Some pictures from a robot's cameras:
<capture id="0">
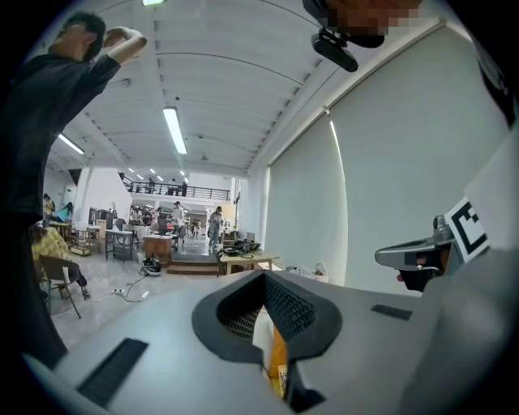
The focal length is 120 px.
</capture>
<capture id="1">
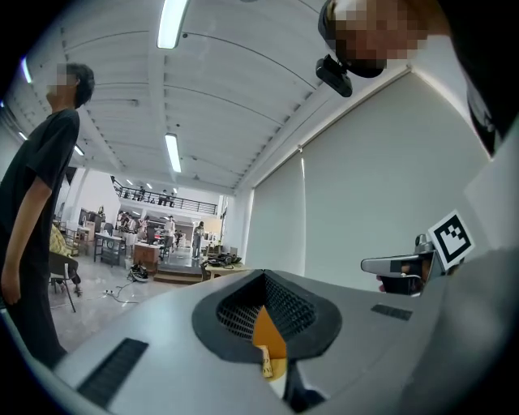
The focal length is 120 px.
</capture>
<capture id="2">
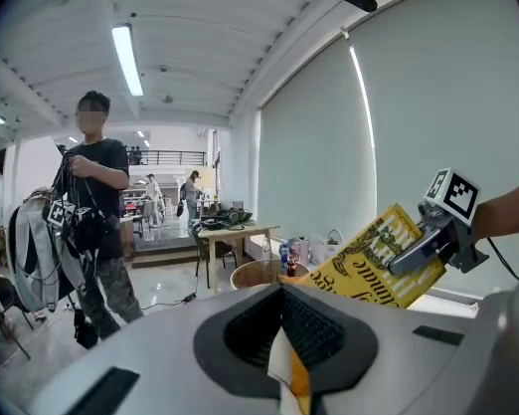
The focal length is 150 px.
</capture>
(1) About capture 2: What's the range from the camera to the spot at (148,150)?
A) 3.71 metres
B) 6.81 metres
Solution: A) 3.71 metres
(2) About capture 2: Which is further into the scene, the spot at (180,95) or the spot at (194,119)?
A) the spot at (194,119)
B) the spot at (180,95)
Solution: A) the spot at (194,119)
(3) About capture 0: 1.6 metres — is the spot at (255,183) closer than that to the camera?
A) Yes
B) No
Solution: B) No
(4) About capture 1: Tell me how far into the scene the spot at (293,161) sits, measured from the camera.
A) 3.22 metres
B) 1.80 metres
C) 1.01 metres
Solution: B) 1.80 metres
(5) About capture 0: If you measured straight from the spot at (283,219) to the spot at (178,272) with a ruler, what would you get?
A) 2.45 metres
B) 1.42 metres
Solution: A) 2.45 metres
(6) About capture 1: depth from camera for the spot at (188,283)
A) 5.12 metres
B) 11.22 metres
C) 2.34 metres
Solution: C) 2.34 metres
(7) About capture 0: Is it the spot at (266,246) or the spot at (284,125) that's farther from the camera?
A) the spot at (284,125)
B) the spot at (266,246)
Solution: B) the spot at (266,246)
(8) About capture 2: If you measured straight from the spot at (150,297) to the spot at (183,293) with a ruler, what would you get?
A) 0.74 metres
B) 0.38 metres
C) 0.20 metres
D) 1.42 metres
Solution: B) 0.38 metres
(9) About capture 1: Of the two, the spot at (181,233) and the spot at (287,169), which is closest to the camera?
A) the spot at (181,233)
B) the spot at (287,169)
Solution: B) the spot at (287,169)
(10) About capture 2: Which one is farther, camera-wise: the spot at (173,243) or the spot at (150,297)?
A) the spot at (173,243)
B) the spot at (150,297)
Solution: A) the spot at (173,243)
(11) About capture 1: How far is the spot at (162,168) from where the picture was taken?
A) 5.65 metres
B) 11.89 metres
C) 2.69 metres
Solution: C) 2.69 metres
